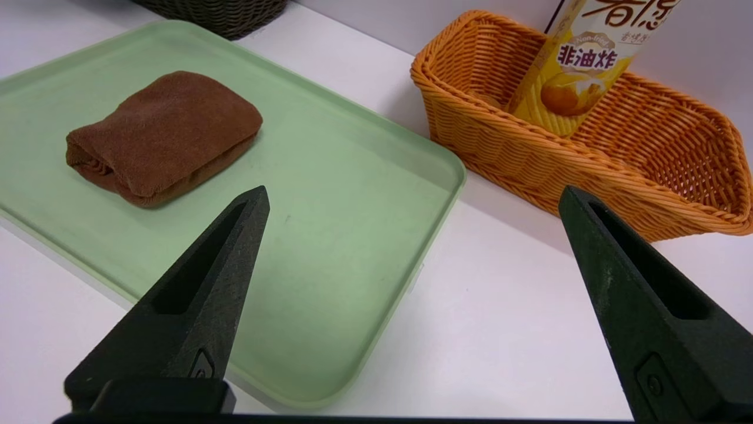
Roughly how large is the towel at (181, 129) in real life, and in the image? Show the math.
Actual size ≈ 12.7 cm
Opposite edges: (94, 183), (238, 95)
Size in pixels = sqrt((238 - 94)^2 + (183 - 95)^2) = 169 px
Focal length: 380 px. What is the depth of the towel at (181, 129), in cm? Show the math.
Depth = focal length * actual size / size in pixels = 380 * 12.7 / 169 = 28.6 cm
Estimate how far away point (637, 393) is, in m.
0.078
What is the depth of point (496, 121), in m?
0.297
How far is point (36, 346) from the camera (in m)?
0.218
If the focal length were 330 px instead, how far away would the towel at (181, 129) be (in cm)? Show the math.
Depth = focal length * actual size / size in pixels = 330 * 12.7 / 169 = 24.8 cm
